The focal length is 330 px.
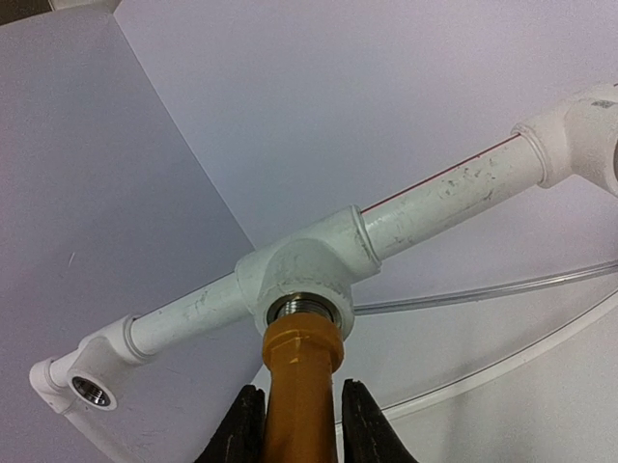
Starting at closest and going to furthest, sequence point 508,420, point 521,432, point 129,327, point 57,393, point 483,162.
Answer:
point 483,162
point 129,327
point 57,393
point 521,432
point 508,420

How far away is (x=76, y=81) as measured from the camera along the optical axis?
20.90 inches

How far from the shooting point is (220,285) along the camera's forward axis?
16.0 centimetres

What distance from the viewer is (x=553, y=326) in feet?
1.34

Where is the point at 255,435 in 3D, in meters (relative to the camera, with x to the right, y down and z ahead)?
(-0.011, 0.048, 0.068)

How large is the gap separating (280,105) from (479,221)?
0.42 m

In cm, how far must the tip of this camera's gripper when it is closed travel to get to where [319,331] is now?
2.2

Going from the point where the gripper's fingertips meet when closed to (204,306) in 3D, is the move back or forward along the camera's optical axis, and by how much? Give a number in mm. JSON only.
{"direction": "forward", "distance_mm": 68}

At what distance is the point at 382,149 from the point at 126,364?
1.630 feet

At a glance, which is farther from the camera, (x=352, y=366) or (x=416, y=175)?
(x=352, y=366)

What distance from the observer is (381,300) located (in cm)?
74.2

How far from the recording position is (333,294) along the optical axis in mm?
118

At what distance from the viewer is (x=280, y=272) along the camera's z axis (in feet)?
0.40

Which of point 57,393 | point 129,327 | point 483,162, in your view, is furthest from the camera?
point 57,393

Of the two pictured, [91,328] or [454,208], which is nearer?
[454,208]

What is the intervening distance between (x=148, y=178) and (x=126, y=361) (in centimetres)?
54.7

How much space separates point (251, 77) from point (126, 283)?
0.45 m

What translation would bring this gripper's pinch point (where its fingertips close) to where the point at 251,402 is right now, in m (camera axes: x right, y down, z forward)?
(-0.015, -0.007, -0.015)

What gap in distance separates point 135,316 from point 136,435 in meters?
0.49

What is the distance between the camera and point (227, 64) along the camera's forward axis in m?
0.58

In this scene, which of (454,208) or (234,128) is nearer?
(454,208)

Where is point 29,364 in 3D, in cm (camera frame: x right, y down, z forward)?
(-44.0, 21.2, 38.3)

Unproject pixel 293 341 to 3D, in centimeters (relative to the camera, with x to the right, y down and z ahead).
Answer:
(-0.3, 3.4, 9.9)

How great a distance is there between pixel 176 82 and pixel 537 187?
29.13 inches

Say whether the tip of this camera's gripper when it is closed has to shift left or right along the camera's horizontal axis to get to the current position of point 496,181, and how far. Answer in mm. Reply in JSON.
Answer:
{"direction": "right", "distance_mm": 78}

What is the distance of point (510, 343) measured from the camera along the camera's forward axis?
440 mm

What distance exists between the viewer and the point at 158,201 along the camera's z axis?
65.5 cm
